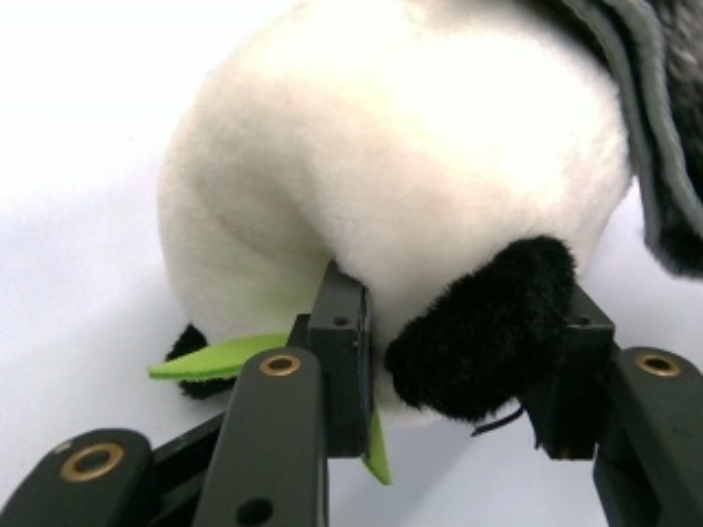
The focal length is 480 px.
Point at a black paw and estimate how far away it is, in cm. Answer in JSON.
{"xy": [473, 350], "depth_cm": 7.9}
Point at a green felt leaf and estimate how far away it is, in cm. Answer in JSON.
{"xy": [214, 363], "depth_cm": 9.8}
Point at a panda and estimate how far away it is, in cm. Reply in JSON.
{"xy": [398, 143], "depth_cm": 9.4}
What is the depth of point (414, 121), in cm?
9.4
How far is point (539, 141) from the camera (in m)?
0.104
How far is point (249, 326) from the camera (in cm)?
11.7
